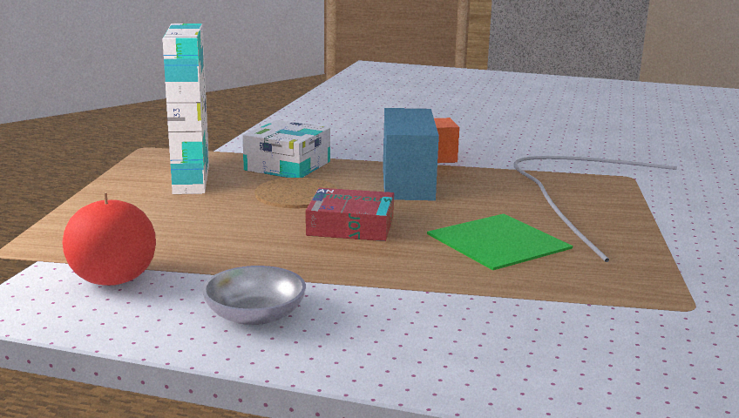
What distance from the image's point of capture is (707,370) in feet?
2.137

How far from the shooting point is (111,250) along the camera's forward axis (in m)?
0.727

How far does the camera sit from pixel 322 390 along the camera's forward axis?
0.615 meters

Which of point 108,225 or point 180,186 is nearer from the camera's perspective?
point 108,225

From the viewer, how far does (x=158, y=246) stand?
84.8 centimetres

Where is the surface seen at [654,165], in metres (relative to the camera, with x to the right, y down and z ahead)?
(0.371, -0.057, 1.123)

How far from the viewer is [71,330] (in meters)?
0.689

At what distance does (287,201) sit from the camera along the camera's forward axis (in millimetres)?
965

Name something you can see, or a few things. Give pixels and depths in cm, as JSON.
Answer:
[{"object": "box", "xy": [350, 214], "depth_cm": 86.7}]

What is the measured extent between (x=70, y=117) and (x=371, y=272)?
369.3 cm

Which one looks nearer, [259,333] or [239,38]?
[259,333]

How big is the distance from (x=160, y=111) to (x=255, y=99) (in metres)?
0.523

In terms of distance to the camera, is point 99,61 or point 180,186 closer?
point 180,186

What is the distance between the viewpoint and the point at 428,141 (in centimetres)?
96.5

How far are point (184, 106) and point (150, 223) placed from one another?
0.751 feet

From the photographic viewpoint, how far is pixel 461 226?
90.7cm

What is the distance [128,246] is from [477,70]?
1.090 meters

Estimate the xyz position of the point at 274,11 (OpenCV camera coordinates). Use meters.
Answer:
(-0.539, -1.115, 4.884)
